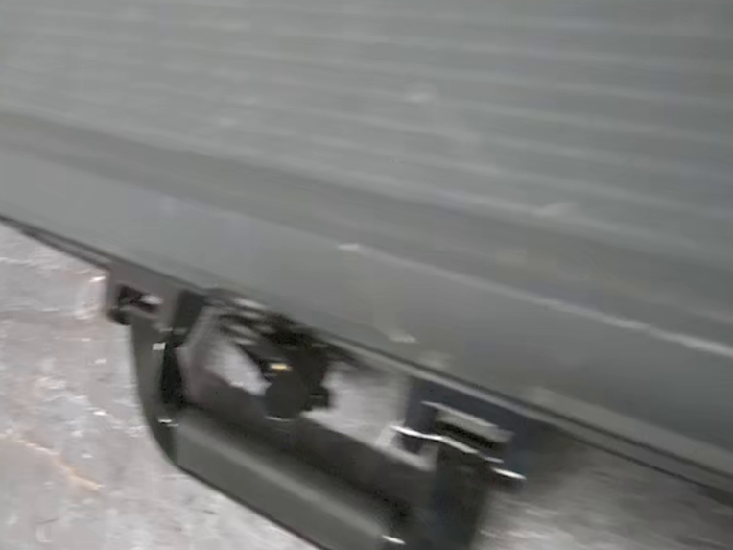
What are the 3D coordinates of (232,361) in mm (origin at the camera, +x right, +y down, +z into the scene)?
(-54, 32, 250)

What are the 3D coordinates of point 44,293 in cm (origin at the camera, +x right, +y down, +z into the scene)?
(-15.9, 0.8, 30.3)

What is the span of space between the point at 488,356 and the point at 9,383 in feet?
0.898

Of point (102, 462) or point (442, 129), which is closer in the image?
point (442, 129)

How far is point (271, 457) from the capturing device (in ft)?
0.692

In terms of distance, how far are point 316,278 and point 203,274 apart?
1.18 inches

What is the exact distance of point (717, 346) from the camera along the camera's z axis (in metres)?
0.095

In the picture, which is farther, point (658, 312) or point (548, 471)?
point (548, 471)

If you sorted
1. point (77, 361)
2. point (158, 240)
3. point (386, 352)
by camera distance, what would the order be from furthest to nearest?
point (77, 361) → point (158, 240) → point (386, 352)

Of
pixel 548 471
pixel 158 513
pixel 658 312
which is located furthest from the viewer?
pixel 158 513

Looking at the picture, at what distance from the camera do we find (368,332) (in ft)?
0.395

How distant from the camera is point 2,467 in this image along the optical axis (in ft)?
0.926

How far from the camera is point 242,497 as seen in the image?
0.698ft

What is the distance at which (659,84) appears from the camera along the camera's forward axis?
11.0 cm

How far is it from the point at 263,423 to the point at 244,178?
12.3cm

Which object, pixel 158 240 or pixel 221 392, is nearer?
pixel 158 240

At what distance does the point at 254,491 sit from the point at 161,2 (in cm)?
13.8

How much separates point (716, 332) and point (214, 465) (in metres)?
0.168

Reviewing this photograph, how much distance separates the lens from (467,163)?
0.118 metres

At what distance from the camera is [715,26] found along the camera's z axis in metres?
0.109

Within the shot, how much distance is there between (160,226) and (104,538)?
167 millimetres

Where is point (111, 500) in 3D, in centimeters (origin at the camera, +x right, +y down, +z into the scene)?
(-10.9, 8.9, 25.2)

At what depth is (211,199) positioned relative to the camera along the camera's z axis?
138 mm
